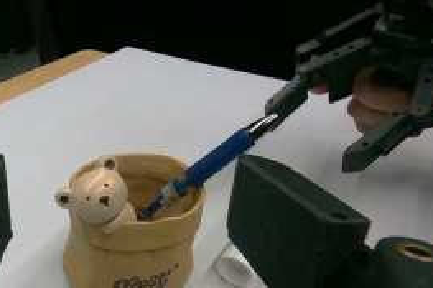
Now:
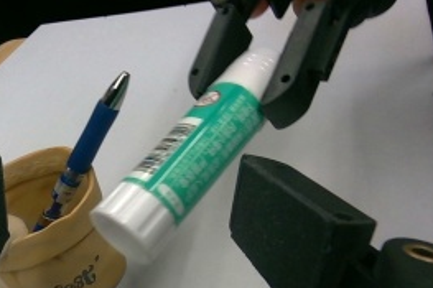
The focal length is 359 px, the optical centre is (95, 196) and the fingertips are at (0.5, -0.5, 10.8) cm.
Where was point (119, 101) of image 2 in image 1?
[261, 136]
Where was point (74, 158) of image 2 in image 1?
[194, 171]
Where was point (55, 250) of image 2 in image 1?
[152, 244]
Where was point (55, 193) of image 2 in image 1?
[161, 195]
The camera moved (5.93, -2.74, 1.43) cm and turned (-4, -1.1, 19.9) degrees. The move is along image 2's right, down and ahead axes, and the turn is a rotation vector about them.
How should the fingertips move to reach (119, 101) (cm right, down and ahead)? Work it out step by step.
Match in image 1: (261, 136)
Lens distortion: small
Corrected for the turn = (261, 136) rotated by (4, 1.1, -19.9) degrees = (237, 54)
Parallax in x = 237 - 119 = 118 px
Pixels from centre = 237 - 95 = 142 px
Depth = (focal length × move right - pixels from centre × move ahead) / parallax = (359 × 5.93 - 142 × 1.43) / 118 = (2128.87 - 203.06) / 118 = 1925.81 / 118 = 16.3 cm
Right of the camera = (x - centre x) × depth / focal length = (119 - 95) × 16.3 / 359 = 1.1 cm
Down from the camera = (y - centre y) × depth / focal length = (101 - 196) × 16.3 / 359 = -4.3 cm
Offset = (right, down, depth) - fingertips = (1.1, -4.3, 16.3) - (0.5, -0.5, 10.8) = (0.6, -3.8, 5.5) cm
Between the fingers? no
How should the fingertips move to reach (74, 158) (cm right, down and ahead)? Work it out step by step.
Match in image 1: (194, 171)
Lens distortion: small
Corrected for the turn = (194, 171) rotated by (4, 1.1, -19.9) degrees = (183, 112)
Parallax in x = 183 - 74 = 109 px
Pixels from centre = 183 - 95 = 88 px
Depth = (focal length × move right - pixels from centre × move ahead) / parallax = (359 × 5.93 - 88 × 1.43) / 109 = (2128.87 - 125.84) / 109 = 2003.03 / 109 = 18.4 cm
Right of the camera = (x - centre x) × depth / focal length = (74 - 95) × 18.4 / 359 = -1.1 cm
Down from the camera = (y - centre y) × depth / focal length = (158 - 196) × 18.4 / 359 = -1.9 cm
Offset = (right, down, depth) - fingertips = (-1.1, -1.9, 18.4) - (0.5, -0.5, 10.8) = (-1.6, -1.4, 7.6) cm
Between the fingers? no
